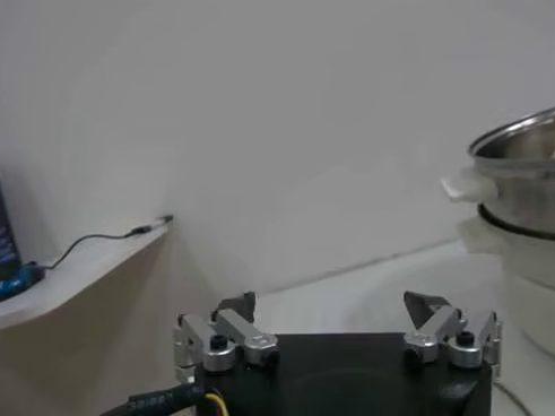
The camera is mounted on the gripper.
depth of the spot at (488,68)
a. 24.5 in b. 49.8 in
a
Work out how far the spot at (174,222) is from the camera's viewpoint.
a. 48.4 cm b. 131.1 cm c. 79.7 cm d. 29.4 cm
c
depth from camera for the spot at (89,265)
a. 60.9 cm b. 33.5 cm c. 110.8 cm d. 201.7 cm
a
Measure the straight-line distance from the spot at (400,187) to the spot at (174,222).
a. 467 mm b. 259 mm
a
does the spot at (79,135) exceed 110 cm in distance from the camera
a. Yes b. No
b
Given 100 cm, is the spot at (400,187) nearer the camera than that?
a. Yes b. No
a
